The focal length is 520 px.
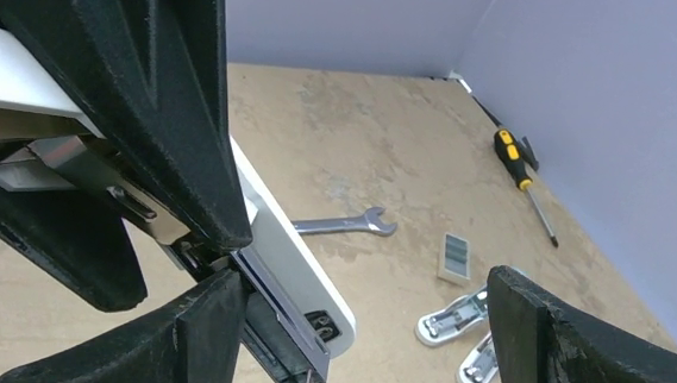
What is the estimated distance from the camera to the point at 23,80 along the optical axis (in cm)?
9.2

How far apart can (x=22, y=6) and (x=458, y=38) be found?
2.734 ft

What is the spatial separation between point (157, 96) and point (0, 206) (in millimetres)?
41

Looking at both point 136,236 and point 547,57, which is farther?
point 547,57

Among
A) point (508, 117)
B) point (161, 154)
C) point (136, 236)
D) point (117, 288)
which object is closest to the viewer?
point (161, 154)

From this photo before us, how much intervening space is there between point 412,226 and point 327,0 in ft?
1.098

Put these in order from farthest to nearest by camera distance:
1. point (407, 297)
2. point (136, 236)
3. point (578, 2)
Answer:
point (578, 2) → point (407, 297) → point (136, 236)

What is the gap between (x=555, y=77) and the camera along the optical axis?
73.6 centimetres

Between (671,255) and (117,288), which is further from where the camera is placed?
(671,255)

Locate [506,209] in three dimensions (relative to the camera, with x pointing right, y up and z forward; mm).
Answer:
(213, -24, 641)

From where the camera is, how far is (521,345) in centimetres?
11.2

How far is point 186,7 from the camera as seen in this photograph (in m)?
0.133

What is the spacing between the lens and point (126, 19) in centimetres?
11.0

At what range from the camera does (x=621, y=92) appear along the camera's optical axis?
25.75 inches

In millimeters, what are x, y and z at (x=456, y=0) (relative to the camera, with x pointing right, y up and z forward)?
(180, 288, 789)

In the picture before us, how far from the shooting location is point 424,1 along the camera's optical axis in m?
0.766

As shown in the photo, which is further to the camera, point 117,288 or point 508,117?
point 508,117

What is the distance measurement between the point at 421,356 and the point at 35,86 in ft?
1.315

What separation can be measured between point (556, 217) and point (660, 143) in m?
0.154

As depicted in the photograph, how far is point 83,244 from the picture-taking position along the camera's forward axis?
0.126 meters

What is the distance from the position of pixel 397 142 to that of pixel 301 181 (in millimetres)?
173

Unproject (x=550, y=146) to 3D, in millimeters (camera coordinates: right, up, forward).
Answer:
(313, 66, 748)

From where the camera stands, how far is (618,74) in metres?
0.657
